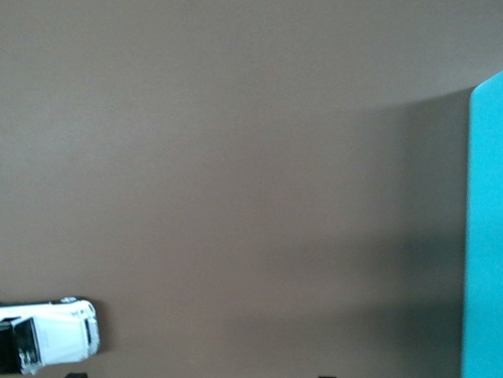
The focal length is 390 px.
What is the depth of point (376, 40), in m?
0.299
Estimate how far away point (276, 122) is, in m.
0.312
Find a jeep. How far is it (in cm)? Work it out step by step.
Position in the image: (13, 334)
Endpoints: (11, 304), (15, 374)
Apparent span = √((15 - 11)² + (374 - 304)²) = 70 px
Real span ≈ 5.8 cm
Distance = focal length · real span / apparent span = 390 · 5.8 / 70 = 32.3 cm
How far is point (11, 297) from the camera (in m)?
0.346
